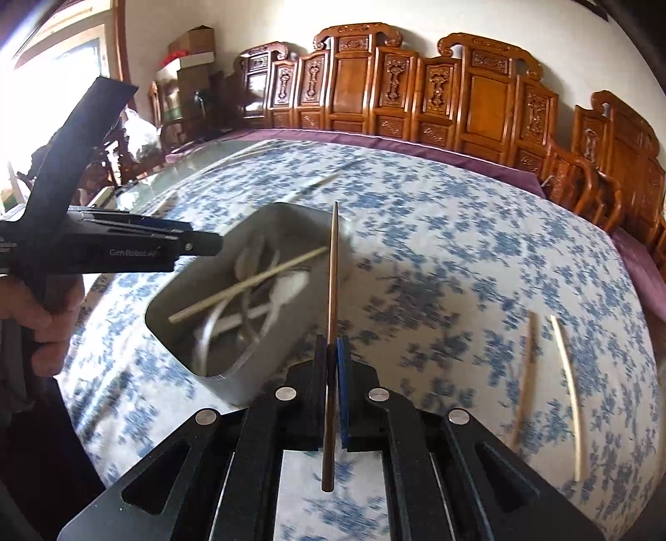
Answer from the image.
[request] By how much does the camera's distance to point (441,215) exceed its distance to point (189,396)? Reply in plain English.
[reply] by 18.0 cm
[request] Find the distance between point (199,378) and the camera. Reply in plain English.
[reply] Looks like 14.4 cm.
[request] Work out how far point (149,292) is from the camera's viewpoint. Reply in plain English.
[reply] Roughly 27.3 cm from the viewpoint.
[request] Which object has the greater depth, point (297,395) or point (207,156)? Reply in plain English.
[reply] Point (207,156) is further.
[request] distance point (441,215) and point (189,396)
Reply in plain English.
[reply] About 40.1 cm apart.
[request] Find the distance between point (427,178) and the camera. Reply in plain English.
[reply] Roughly 46.4 cm from the viewpoint.
